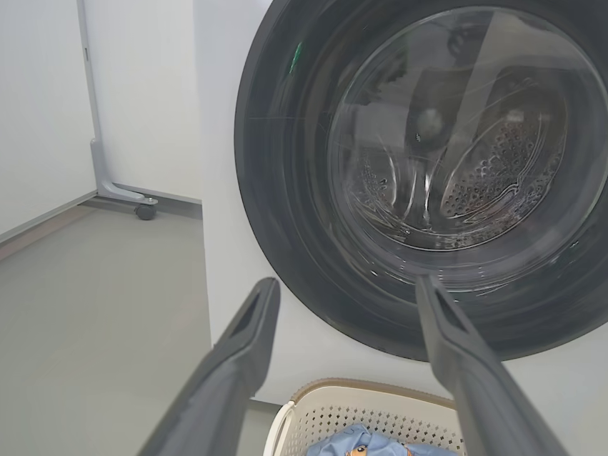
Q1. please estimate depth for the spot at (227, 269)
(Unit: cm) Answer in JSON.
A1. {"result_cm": 41.2}

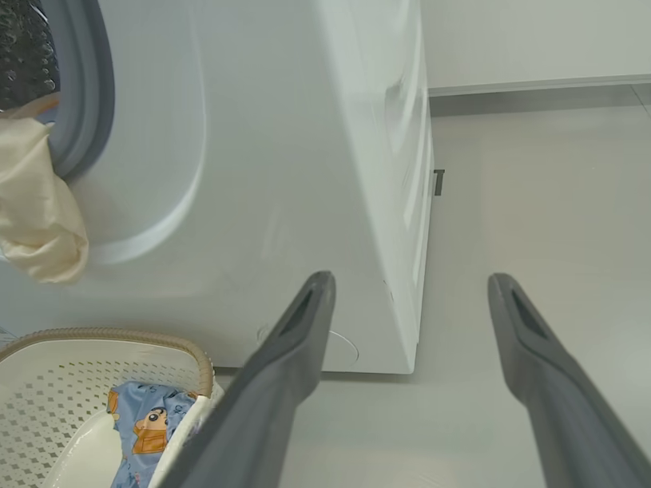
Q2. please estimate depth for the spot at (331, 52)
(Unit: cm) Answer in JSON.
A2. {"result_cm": 19.7}

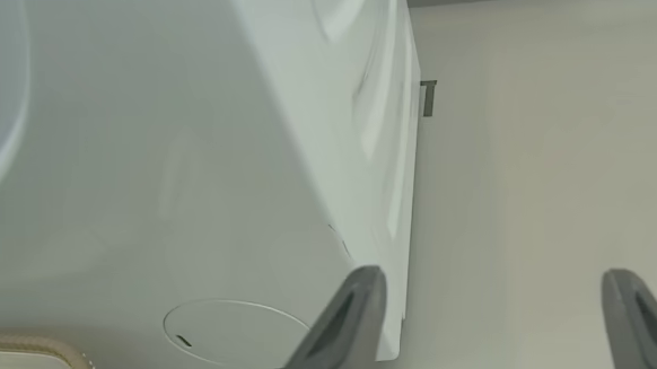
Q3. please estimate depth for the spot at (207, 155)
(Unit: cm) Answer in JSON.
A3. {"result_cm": 29.7}

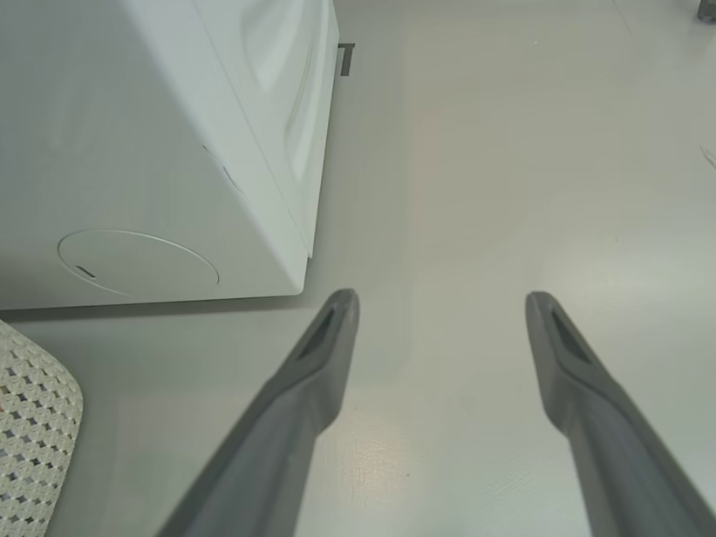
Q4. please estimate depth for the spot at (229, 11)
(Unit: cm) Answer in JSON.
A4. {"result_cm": 25.6}

